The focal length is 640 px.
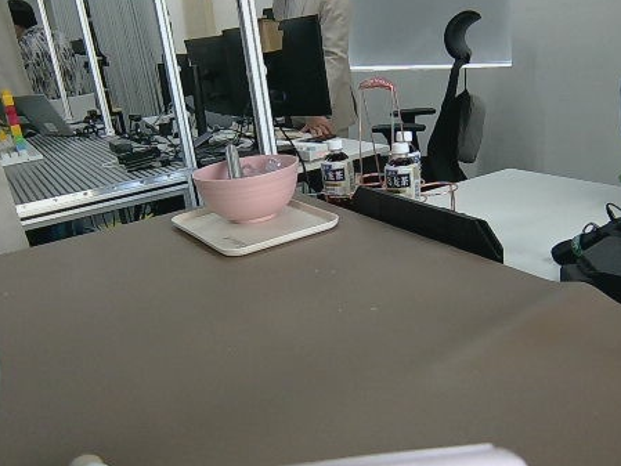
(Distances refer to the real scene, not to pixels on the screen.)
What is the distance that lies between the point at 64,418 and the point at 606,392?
1.657 feet

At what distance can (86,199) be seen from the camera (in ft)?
6.020

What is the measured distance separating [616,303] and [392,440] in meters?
0.328

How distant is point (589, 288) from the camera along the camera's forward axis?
71.0 cm

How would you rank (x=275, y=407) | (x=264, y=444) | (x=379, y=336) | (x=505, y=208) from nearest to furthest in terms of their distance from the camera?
(x=264, y=444)
(x=275, y=407)
(x=379, y=336)
(x=505, y=208)

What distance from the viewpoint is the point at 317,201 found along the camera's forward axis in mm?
1282

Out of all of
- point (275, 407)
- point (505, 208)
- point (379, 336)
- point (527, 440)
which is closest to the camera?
point (527, 440)

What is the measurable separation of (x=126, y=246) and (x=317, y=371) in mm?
625

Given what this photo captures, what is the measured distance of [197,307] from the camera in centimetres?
84.6

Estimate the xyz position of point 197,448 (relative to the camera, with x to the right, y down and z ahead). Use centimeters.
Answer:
(-9.7, 18.5, 55.3)

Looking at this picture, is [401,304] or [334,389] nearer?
[334,389]

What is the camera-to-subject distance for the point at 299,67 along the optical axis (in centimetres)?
216.0

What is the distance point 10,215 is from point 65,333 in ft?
3.481

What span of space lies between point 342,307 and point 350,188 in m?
0.521

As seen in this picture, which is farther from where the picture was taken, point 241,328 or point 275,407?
point 241,328

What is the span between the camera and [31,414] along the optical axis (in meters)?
0.648

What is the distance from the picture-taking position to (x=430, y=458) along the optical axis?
0.121 m

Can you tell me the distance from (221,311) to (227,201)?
1.172 ft

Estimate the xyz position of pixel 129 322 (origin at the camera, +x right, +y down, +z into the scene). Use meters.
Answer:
(-0.231, 0.115, 0.832)

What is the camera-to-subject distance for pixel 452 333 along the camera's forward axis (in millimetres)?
680

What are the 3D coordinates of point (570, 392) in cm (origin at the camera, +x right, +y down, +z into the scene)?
(22.8, 13.9, 54.5)

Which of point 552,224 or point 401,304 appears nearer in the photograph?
point 401,304

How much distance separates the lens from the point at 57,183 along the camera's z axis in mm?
2074
